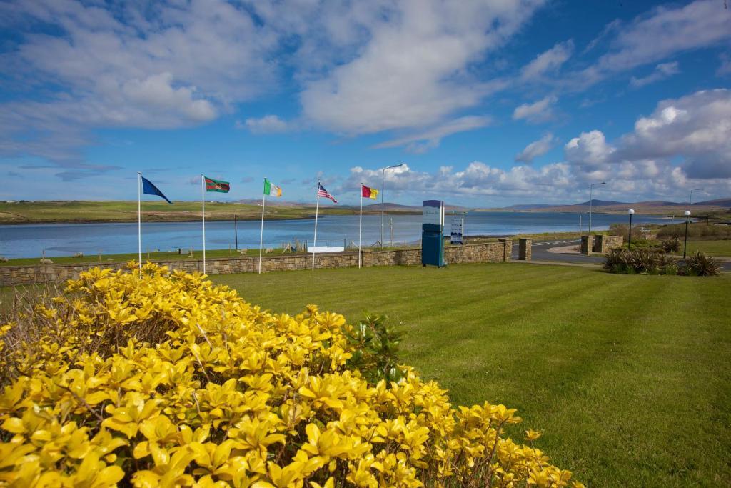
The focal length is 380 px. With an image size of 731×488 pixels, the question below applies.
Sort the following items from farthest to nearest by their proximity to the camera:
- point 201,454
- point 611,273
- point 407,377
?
1. point 611,273
2. point 407,377
3. point 201,454

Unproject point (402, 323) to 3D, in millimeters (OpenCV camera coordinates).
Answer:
(749, 1614, 7785)

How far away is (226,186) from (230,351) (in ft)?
57.1

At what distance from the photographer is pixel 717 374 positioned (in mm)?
5469

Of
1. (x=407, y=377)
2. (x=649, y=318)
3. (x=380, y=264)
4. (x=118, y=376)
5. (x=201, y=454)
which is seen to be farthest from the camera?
(x=380, y=264)

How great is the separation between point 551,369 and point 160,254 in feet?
92.1

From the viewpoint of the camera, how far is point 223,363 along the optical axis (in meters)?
1.79

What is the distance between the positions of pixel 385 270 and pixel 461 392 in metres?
14.3

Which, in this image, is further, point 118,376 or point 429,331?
point 429,331

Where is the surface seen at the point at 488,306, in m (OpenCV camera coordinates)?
(3.11, 1.59, 9.66)

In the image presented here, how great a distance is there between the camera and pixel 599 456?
372 centimetres

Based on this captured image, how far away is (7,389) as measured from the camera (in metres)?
1.20

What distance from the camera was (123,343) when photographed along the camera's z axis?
9.16 ft

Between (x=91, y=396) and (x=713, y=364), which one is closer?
(x=91, y=396)

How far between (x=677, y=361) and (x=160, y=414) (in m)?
7.29

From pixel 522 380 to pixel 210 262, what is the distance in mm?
15729

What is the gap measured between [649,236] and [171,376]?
4824 cm

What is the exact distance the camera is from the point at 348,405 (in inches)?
62.9

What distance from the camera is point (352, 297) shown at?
1102 centimetres

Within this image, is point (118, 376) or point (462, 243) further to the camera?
point (462, 243)

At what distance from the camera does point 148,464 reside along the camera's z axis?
1278 mm

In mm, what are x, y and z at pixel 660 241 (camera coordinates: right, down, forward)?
(27464, -266, 35562)

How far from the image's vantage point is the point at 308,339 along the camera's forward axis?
2160 mm
